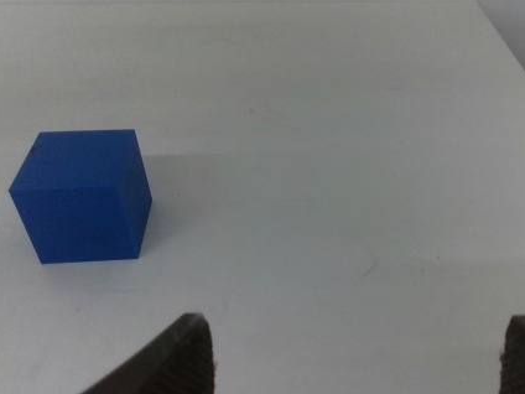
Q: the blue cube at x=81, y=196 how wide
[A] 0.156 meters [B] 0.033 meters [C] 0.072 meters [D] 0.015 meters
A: C
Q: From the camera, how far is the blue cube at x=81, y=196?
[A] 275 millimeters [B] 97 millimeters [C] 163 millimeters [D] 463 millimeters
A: A
